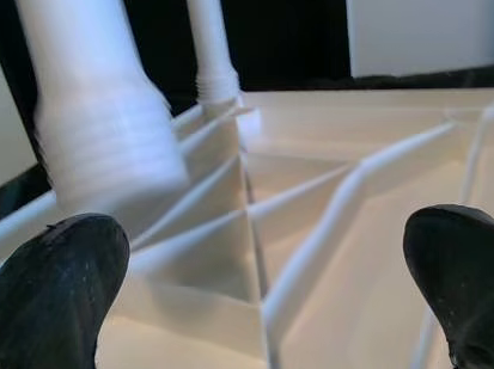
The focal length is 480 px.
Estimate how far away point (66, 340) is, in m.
0.072
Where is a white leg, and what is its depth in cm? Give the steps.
Position in the image: (217, 74)
Opposite edges: (187, 5), (219, 0)
Size in the image = √((219 − 187)² + (5 − 0)²) = 32 px
True size ≈ 3.7 cm
Distance from the camera = focal length × true size / size in the image = 480 × 3.7 / 32 = 55.5 cm
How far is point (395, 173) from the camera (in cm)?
34.4
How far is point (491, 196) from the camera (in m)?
0.302
